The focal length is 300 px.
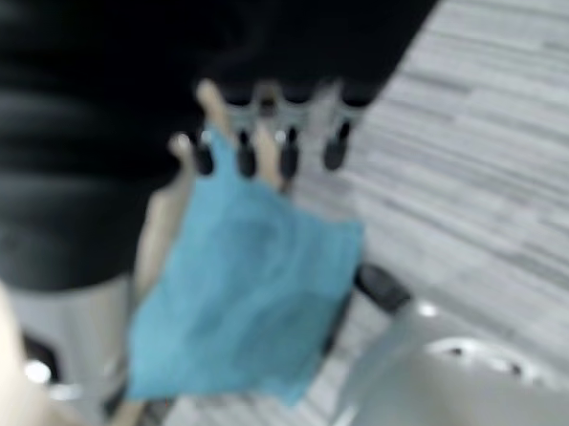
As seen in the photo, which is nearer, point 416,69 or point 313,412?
point 313,412

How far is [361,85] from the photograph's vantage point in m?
0.090

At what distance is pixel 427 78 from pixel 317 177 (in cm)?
30.4

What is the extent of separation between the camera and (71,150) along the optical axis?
6.3 cm

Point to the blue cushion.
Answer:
(241, 293)

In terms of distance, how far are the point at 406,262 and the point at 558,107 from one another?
382mm

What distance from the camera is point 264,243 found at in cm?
40.1

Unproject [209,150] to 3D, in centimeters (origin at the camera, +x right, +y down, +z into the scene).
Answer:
(-3.8, -3.2, 15.2)

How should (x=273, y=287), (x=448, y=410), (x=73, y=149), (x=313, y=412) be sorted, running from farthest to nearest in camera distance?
1. (x=313, y=412)
2. (x=273, y=287)
3. (x=448, y=410)
4. (x=73, y=149)

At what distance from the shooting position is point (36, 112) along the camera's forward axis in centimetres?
5.7

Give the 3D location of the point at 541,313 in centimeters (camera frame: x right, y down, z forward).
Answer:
(40.2, 15.8, 48.2)

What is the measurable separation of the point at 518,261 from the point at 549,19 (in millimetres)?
482

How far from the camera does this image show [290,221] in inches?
16.60

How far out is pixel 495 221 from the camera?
0.540 m

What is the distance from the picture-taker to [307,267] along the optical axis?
0.441m

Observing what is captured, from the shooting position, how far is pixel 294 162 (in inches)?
6.39

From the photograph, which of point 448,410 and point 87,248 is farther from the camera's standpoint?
point 448,410

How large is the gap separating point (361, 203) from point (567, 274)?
1.113ft
